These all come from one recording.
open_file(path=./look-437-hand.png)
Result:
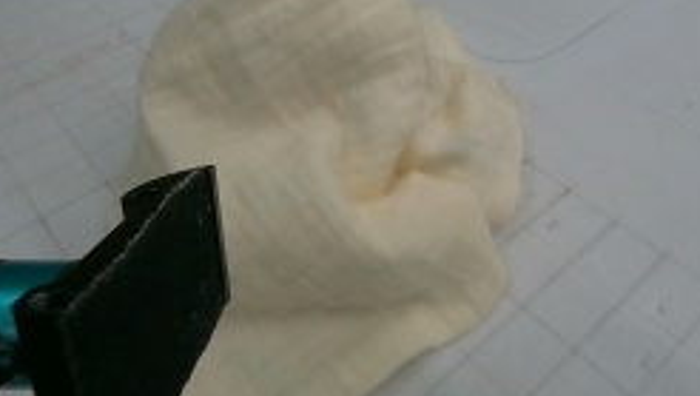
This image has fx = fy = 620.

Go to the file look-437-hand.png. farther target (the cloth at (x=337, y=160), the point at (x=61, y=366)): The cloth at (x=337, y=160)
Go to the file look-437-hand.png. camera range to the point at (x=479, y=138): 0.190 metres
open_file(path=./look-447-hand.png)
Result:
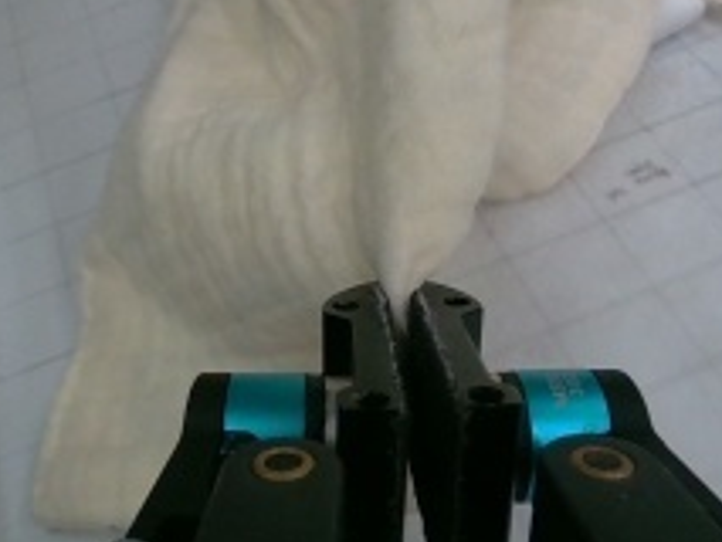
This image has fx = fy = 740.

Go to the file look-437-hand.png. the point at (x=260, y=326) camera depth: 0.188 metres
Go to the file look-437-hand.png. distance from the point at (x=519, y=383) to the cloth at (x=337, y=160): 0.079 metres
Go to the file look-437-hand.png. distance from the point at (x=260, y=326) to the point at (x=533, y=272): 0.085 metres
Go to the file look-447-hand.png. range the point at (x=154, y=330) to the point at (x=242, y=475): 0.105 metres
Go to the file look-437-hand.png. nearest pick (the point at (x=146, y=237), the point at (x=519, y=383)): The point at (x=146, y=237)
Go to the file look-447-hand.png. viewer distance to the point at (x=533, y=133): 0.172 metres
